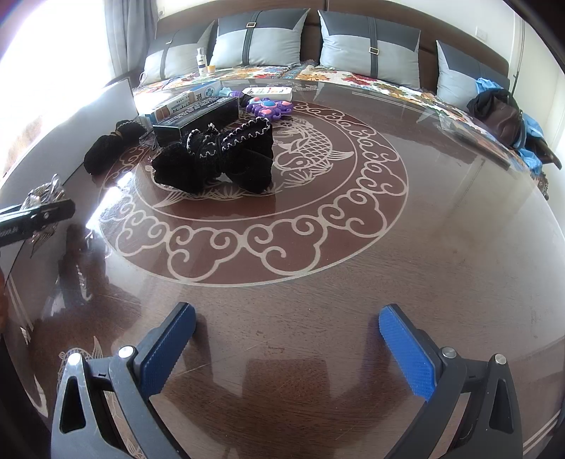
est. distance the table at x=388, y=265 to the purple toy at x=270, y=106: 239 mm.
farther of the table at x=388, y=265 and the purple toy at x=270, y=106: The purple toy.
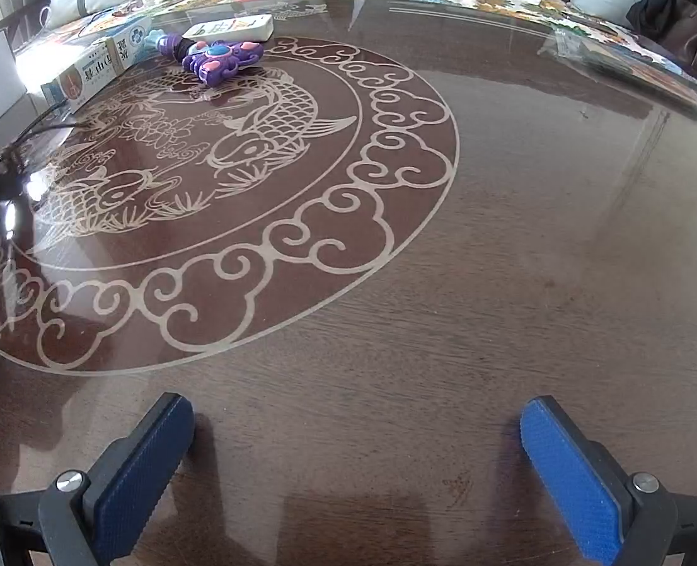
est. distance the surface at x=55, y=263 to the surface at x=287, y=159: 131 mm.
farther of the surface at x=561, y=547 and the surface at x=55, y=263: The surface at x=55, y=263.
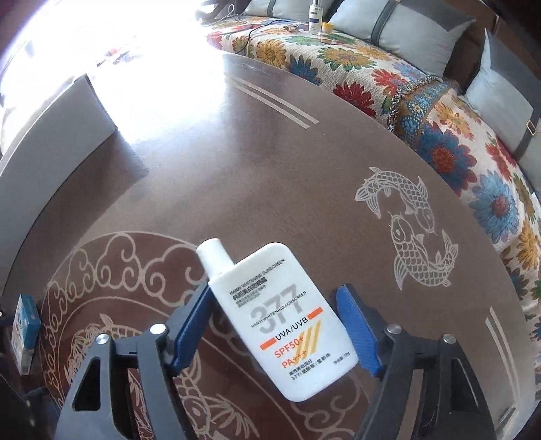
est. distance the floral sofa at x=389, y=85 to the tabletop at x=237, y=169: 464 mm.
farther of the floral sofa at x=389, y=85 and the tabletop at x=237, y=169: The floral sofa.
